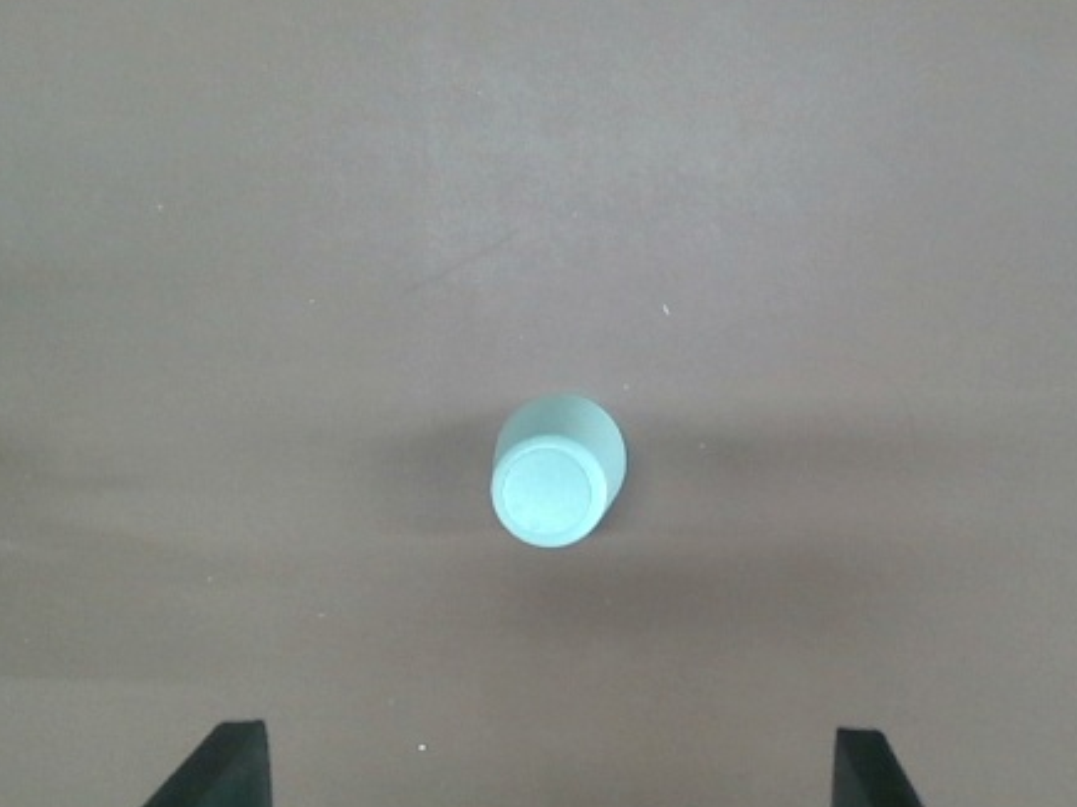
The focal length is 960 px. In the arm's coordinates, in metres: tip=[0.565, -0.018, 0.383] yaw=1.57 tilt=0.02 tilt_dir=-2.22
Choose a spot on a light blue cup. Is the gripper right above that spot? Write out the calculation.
Light blue cup: at (560, 446)
Where the gripper would land: (606, 450)
Offset right in the image ~ -0.022 m
Offset up in the image ~ 0.007 m
Image right, in the arm's axes = (cos(yaw), sin(yaw)) = (cos(1.57), sin(1.57)) = (0.001, 1.000)
Image up, in the arm's axes = (-sin(yaw), cos(yaw)) = (-1.000, 0.001)
Move = offset right * image right + offset up * image up = -0.022 * (0.001, 1.000) + 0.007 * (-1.000, 0.001) = (-0.007, -0.022) m
New position = tip + move = (0.565, -0.018) + (-0.007, -0.022) = (0.558, -0.040) m
Length of the move = sqrt((-0.007)**2 + (-0.022)**2) = 0.023 m
Lined up (within 0.02 m)? 0.023 >= 0.02, so no
